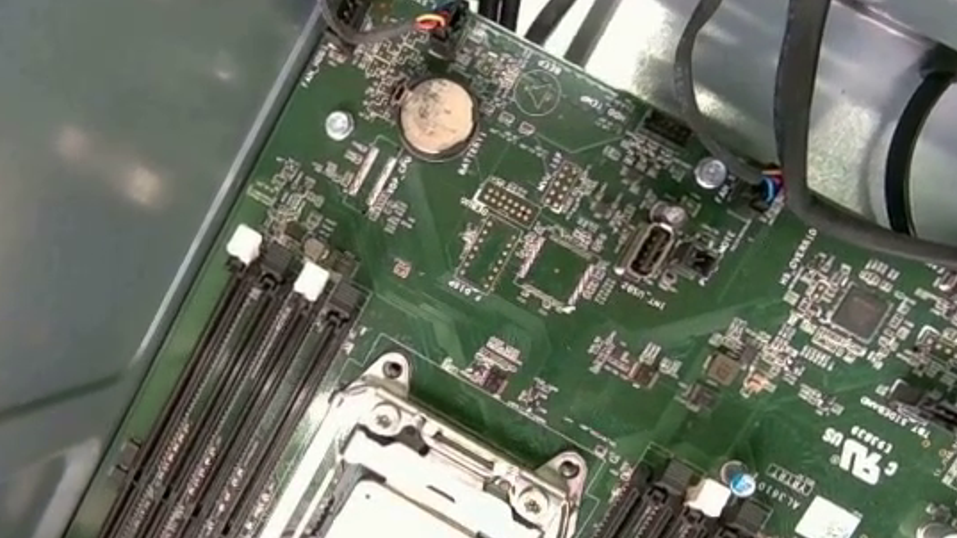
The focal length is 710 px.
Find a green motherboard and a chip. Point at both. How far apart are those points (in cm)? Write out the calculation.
Green motherboard: at (594, 301), depth ≈ 19.2 cm
Chip: at (859, 314), depth ≈ 18.3 cm
Difference across the image ≈ 6.8 cm
Depth difference = 19.2 − 18.3 = 0.9 cm
Distance = √(difference across the image² + depth difference²) = √(6.8² + 0.9²) = 6.9 cm
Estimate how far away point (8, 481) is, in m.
0.171
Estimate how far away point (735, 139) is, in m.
0.198
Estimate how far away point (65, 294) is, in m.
0.148
